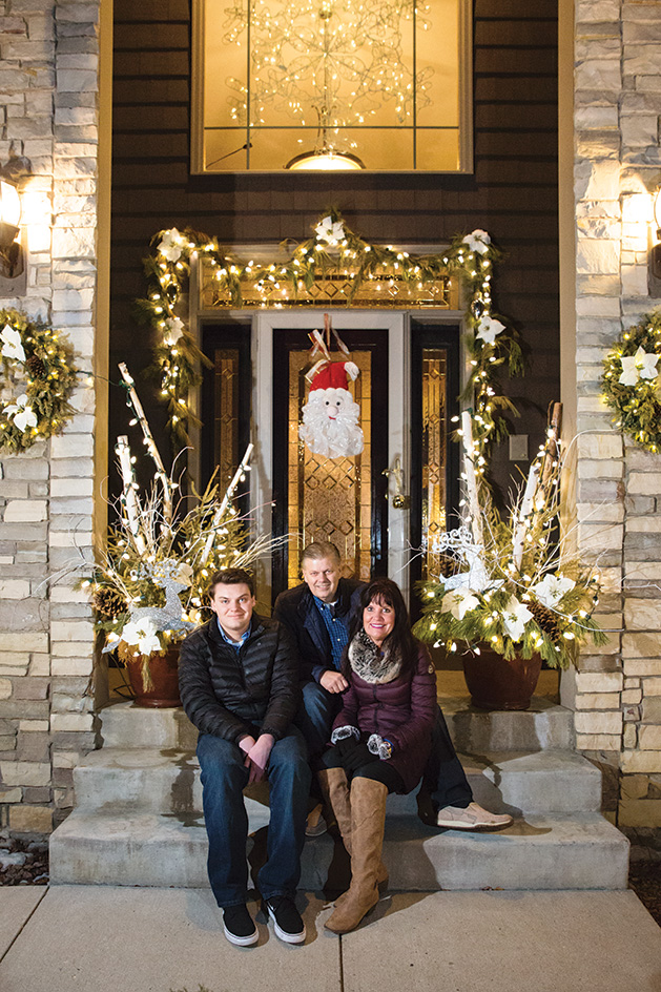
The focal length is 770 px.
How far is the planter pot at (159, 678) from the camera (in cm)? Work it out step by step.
Edges: (171, 644), (171, 707)
True size: about 27.9 cm
Size in pixels = 707 - 644 = 63 px
Distance = focal length * true size / size in pixels = 770 * 27.9 / 63 = 341.0 cm
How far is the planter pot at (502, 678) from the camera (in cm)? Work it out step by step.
Edges: (462, 664), (541, 664)
True size: about 35.1 cm
Size in pixels = 541 - 462 = 79 px
Distance = focal length * true size / size in pixels = 770 * 35.1 / 79 = 342.1 cm
